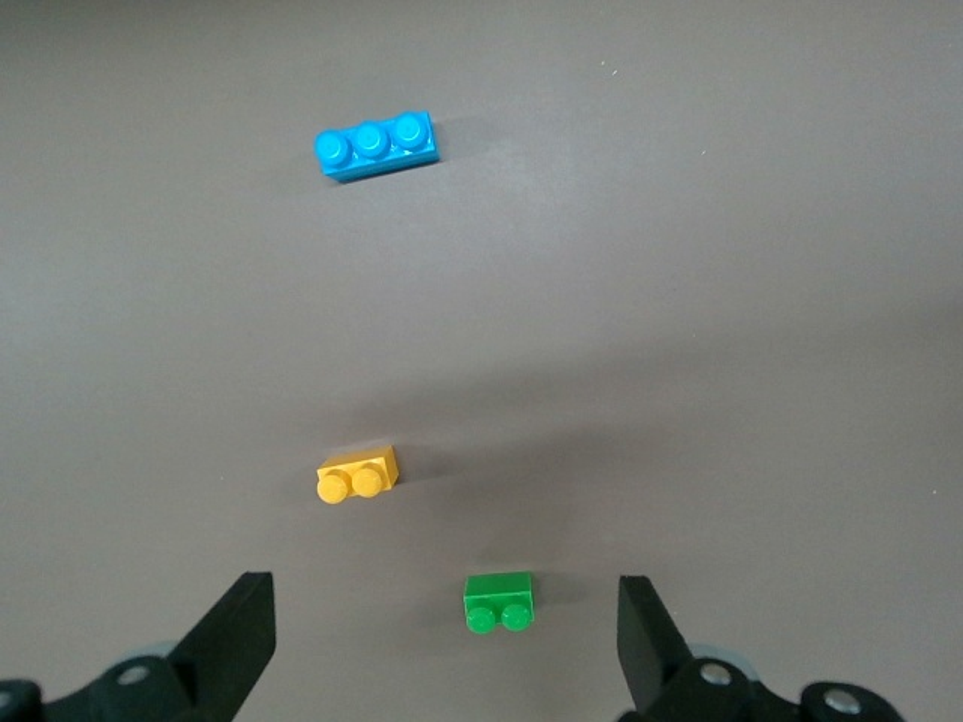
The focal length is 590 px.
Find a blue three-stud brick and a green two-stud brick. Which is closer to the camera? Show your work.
Blue three-stud brick: at (376, 146), depth ≈ 45.9 cm
Green two-stud brick: at (500, 603), depth ≈ 53.2 cm
Depths: 45.9 < 53.2
Answer: blue three-stud brick
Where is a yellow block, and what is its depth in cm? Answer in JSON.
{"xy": [358, 477], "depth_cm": 49.9}
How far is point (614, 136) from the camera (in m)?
0.501
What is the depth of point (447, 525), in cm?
56.3
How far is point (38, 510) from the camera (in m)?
0.573
